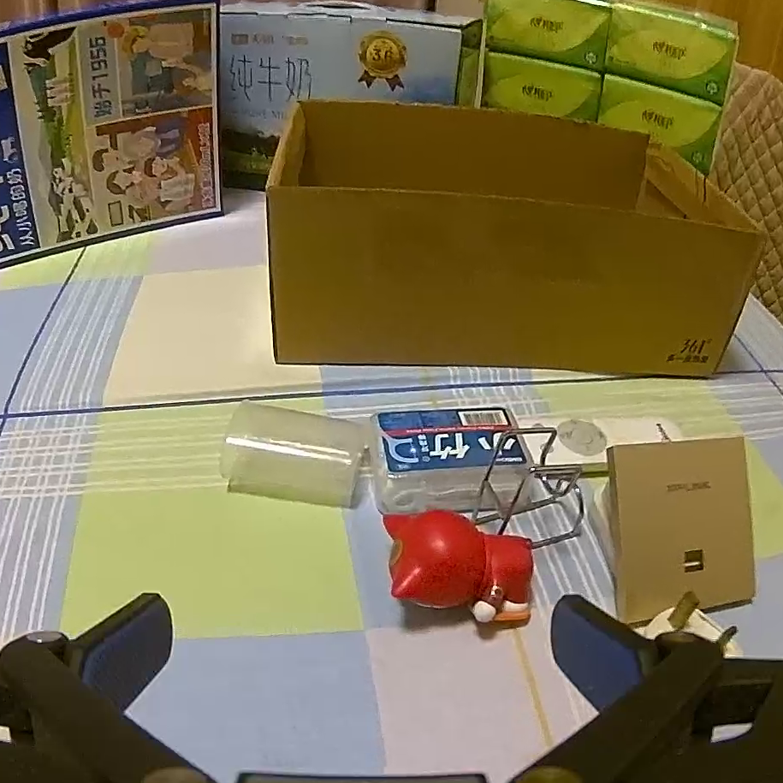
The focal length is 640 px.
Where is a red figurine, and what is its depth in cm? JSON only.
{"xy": [443, 562], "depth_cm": 26.8}
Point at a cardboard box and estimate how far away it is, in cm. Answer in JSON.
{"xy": [429, 234], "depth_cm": 35.6}
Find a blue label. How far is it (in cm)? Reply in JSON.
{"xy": [419, 439], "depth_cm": 33.5}
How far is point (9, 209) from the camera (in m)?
0.479
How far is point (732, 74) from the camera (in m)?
0.473
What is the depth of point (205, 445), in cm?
36.7
